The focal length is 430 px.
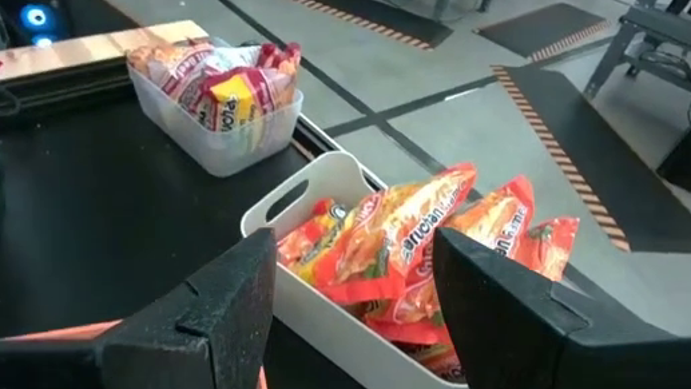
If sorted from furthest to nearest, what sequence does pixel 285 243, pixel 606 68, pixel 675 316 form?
1. pixel 606 68
2. pixel 675 316
3. pixel 285 243

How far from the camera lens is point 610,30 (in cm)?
349.9

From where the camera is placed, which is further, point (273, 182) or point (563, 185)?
point (563, 185)

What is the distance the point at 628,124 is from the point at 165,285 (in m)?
2.721

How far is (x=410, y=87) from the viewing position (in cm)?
233.2

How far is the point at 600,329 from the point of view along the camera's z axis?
0.209 ft

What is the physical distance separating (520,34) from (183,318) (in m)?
3.532

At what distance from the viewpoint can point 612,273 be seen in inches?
63.50

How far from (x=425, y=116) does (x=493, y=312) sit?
7.000 feet

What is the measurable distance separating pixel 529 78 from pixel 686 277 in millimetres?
1421

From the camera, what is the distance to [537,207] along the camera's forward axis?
1800mm

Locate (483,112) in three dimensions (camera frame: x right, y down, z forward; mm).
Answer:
(705, -421, 2264)

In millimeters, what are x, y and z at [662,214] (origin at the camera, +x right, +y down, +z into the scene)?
(1338, 83, 1903)

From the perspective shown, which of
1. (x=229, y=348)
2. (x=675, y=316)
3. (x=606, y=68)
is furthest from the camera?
(x=606, y=68)

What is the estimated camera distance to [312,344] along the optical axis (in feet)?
1.124

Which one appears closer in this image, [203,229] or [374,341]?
[374,341]

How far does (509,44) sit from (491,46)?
155 mm

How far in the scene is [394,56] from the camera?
257.1 centimetres

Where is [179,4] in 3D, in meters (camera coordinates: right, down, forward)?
(-1.067, -1.222, 2.700)

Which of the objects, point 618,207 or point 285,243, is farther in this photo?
point 618,207

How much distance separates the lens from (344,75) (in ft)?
7.628

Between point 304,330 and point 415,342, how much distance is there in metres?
0.107

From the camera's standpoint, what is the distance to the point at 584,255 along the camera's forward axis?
1.657 m
